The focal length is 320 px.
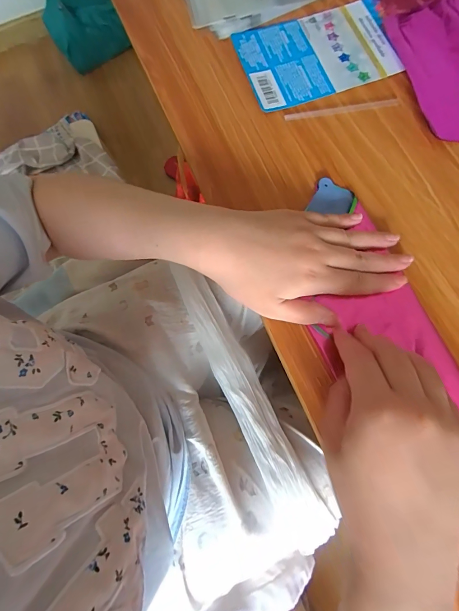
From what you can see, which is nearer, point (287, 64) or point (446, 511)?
point (446, 511)

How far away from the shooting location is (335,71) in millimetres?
322

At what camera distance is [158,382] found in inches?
18.54

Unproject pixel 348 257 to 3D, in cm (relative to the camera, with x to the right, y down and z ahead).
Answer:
(10.0, -4.2, 26.5)

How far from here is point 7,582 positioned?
7.58 inches

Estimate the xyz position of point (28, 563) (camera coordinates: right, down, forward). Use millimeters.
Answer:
(-111, 141, 204)

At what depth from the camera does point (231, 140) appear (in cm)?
31.3

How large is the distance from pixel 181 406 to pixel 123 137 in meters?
1.53

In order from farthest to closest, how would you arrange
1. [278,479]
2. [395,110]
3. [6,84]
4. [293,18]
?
[6,84], [278,479], [293,18], [395,110]

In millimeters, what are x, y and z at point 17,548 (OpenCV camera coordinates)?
(-119, 135, 207)

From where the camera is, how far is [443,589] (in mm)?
186

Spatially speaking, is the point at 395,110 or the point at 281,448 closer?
the point at 395,110

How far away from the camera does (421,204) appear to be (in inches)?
11.36

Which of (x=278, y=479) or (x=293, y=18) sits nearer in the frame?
(x=293, y=18)

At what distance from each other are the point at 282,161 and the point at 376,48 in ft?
0.60

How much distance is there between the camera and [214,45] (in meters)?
0.34

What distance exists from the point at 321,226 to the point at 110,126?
164.5 centimetres

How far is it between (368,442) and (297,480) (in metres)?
0.29

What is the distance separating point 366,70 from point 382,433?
35.8 cm

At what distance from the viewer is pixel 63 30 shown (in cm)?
123.2

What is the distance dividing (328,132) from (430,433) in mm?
273

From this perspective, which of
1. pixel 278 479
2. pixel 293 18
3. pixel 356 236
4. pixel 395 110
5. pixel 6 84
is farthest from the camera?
pixel 6 84

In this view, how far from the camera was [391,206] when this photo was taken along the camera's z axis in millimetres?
290
